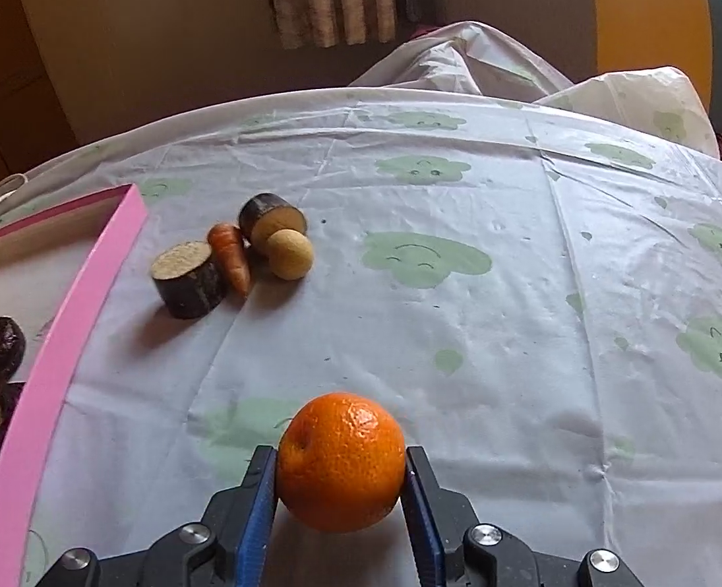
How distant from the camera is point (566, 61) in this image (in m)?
0.77

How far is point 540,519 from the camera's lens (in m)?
0.11

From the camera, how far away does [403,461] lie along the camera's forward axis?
0.10m

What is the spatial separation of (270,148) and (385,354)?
0.24m

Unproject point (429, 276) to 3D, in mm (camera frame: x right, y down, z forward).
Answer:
(35, -9, 203)

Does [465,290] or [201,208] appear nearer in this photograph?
[465,290]

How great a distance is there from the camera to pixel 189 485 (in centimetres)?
13.0

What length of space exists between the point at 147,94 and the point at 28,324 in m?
1.40

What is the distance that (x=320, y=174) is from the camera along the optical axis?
289 millimetres

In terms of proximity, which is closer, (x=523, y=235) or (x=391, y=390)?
(x=391, y=390)

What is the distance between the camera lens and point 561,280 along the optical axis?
0.636 ft

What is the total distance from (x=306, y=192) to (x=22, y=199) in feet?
1.34

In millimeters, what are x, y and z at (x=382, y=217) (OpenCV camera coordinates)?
(13, -46, 243)

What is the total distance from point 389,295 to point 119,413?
14.0 cm

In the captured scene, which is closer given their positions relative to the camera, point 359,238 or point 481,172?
point 359,238

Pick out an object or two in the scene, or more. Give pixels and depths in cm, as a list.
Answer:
- desk [572,312]: 17.8 cm

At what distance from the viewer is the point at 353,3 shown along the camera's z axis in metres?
0.80

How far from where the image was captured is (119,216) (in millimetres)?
234
